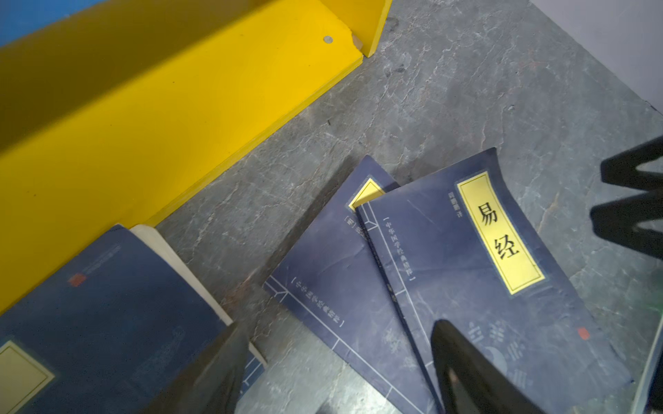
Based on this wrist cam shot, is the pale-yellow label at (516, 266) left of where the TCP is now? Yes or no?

No.

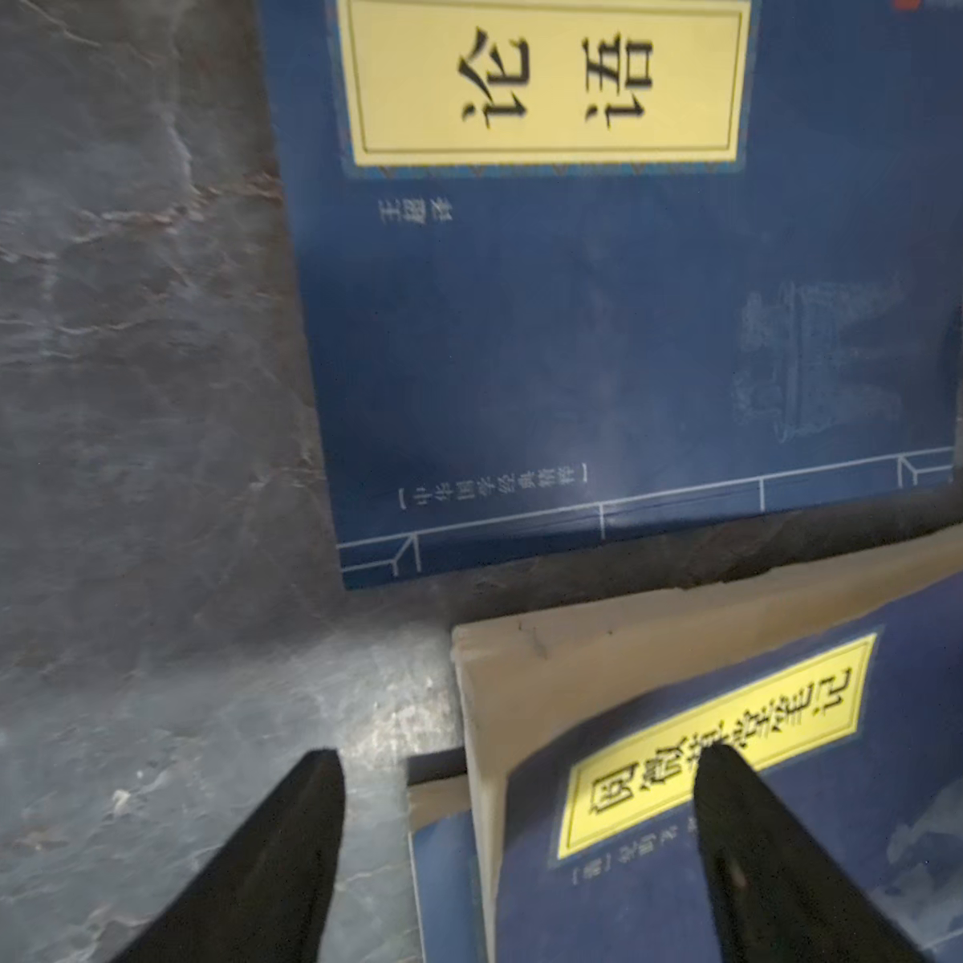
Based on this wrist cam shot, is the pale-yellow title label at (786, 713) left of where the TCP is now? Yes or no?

No.

